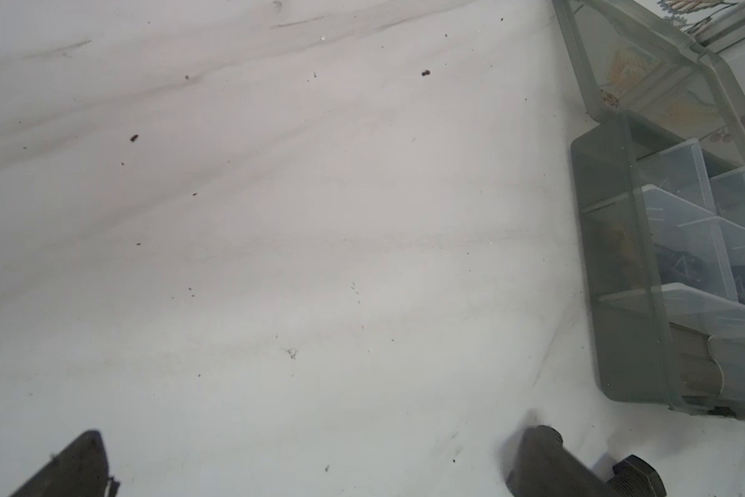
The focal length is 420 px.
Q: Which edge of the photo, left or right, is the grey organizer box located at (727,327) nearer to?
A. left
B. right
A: B. right
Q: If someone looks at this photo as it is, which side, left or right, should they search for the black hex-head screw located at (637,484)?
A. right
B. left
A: A. right
